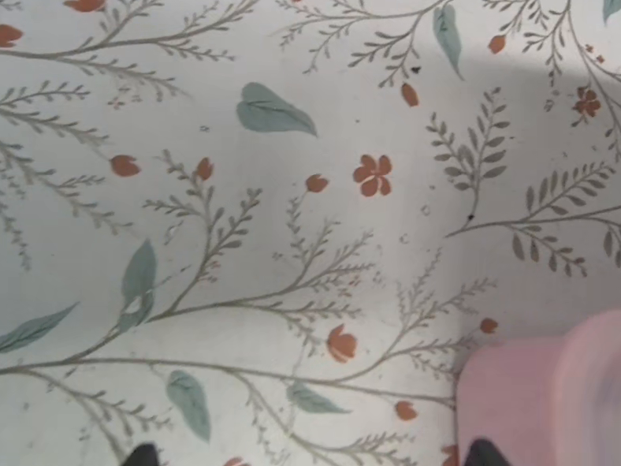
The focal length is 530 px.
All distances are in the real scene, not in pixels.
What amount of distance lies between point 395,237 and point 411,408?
57mm

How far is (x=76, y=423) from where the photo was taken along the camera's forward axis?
17.4 cm

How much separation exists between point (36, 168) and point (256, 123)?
7.8 centimetres

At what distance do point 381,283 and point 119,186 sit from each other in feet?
0.328

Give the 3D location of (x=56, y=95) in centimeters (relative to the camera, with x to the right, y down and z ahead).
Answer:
(-9.1, -4.7, 18.5)

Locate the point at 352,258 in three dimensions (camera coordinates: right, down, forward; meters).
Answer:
(0.016, 0.008, 0.201)

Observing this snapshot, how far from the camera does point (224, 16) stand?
0.203 meters

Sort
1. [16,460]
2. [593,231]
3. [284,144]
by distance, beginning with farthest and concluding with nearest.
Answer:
[593,231], [284,144], [16,460]

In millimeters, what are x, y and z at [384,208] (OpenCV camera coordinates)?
(29, -10, 206)

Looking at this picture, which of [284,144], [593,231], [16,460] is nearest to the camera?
[16,460]

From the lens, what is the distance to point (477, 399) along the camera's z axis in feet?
0.599

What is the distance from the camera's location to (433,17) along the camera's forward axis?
22.3 centimetres

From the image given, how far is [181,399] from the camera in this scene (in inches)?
7.15

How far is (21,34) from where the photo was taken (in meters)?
0.185

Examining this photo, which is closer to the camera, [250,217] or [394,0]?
[250,217]

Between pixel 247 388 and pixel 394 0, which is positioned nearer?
pixel 247 388

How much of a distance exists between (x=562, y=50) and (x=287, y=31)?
0.127 meters

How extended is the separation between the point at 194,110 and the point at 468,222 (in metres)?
0.114

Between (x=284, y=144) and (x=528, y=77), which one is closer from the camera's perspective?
(x=284, y=144)

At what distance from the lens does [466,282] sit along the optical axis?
209mm

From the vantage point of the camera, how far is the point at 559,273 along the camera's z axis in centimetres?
21.8

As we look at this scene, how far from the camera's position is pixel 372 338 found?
0.198 meters
